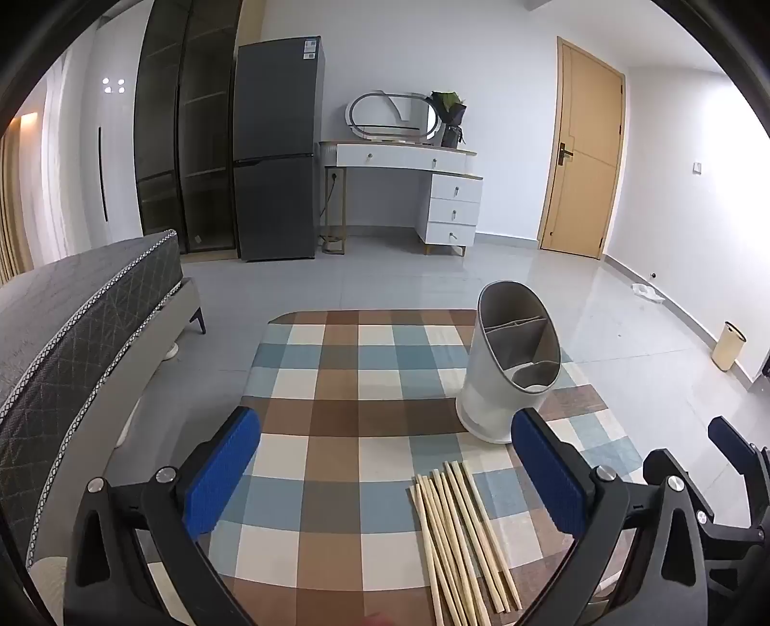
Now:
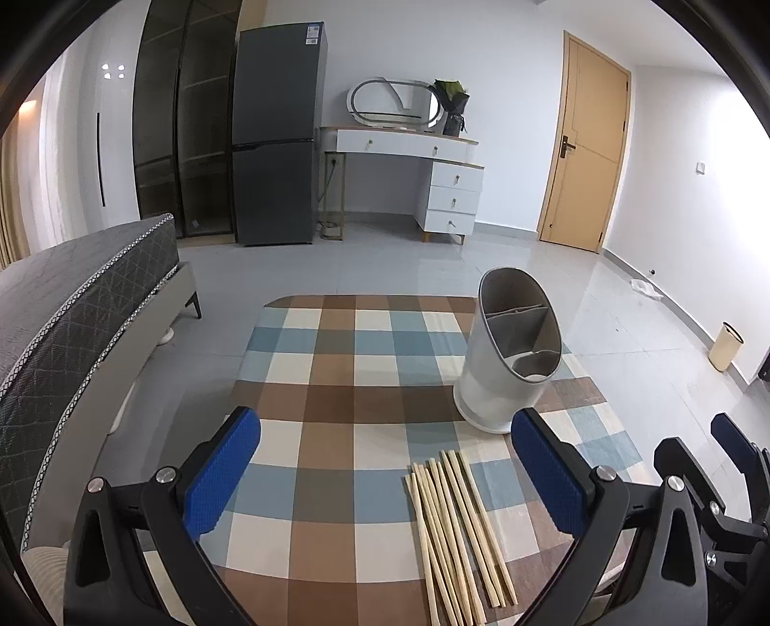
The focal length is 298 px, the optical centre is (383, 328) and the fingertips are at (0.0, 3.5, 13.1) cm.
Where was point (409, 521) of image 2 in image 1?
[414, 531]
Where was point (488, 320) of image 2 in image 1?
[488, 334]
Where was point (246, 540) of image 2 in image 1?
[255, 551]
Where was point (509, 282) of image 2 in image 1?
[507, 296]
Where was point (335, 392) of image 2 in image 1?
[339, 406]
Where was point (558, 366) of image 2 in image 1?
[557, 375]
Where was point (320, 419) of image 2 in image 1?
[325, 433]
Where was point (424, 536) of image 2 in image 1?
[428, 544]
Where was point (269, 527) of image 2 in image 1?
[277, 538]
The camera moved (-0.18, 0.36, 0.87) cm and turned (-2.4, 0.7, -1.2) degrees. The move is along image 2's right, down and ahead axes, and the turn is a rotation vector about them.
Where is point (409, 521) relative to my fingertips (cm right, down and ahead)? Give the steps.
Same point in image 1: (414, 531)
Lens distortion: too large to triangulate
Depth ≈ 24.5 cm
Right of the camera ≈ 2.5 cm
Down from the camera ≈ 18.8 cm
Offset = (right, down, depth) - fingertips = (2.5, 18.8, 24.5) - (0.0, 3.5, 13.1) = (2.5, 15.3, 11.4) cm
If I closed now, would that point be between the fingertips? no
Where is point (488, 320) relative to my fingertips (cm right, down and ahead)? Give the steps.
Same point in image 1: (488, 334)
Lens distortion: small
With the camera's turn undone = (488, 334) rotated by (2.4, -0.7, 1.2) degrees = (484, 324)
Disparity in x = 484 - 488 = -4 px, too small to triangulate
Depth ≈ 28.8 cm
Right of the camera ≈ 10.6 cm
Down from the camera ≈ -0.8 cm
Offset = (right, down, depth) - fingertips = (10.6, -0.8, 28.8) - (0.0, 3.5, 13.1) = (10.6, -4.3, 15.7) cm
If I closed now, would that point be between the fingertips? no
